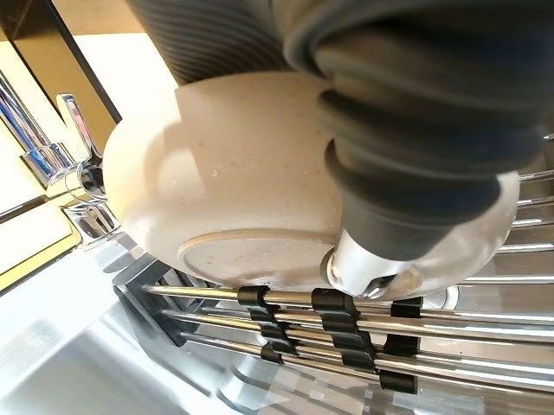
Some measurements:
Input: The surface at (471,361) and the surface at (407,233): which is further from the camera?
Output: The surface at (471,361)
Input: The surface at (379,274) and the surface at (411,194): which is further from the camera?
Output: The surface at (379,274)
Input: The surface at (125,224) and the surface at (406,238): which is further from the camera?
Output: The surface at (125,224)
